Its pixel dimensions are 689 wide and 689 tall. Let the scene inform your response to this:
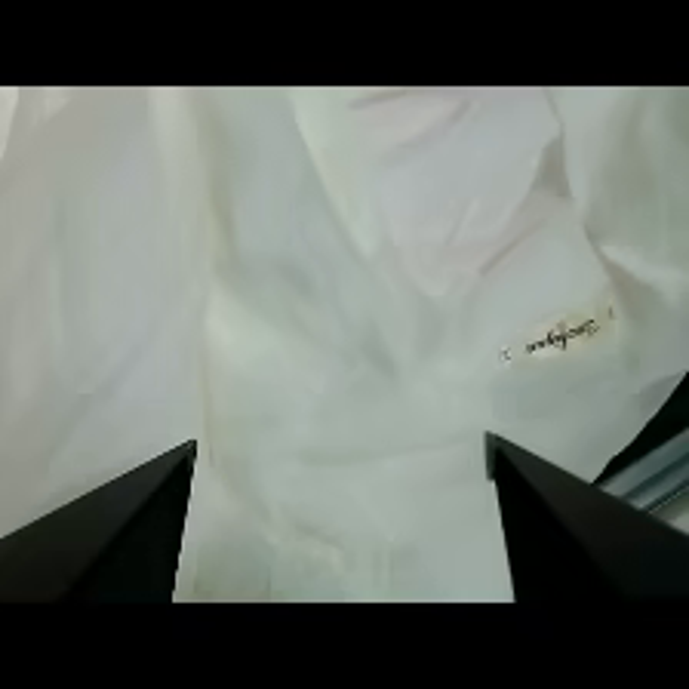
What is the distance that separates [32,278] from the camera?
264 mm

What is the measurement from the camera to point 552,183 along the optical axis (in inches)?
12.91

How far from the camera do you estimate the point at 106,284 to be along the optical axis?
0.895 feet

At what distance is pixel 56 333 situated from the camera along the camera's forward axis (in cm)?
27.1

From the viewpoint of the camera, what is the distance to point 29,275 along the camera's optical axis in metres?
0.263

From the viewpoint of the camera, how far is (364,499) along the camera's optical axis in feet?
1.085

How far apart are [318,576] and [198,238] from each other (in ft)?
0.521

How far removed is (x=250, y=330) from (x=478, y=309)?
0.336ft

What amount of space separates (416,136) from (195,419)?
0.478ft

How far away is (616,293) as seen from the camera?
0.348m

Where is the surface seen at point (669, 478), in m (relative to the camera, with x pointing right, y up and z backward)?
(0.194, -0.069, -0.414)

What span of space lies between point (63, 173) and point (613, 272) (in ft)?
0.802

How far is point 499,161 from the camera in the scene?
1.037 feet

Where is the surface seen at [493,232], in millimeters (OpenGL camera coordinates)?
(76, 55, -326)

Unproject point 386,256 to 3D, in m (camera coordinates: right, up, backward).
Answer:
(0.027, 0.041, -0.308)

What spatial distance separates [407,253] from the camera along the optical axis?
31.3cm

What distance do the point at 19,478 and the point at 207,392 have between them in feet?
0.249

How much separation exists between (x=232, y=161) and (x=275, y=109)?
26 mm
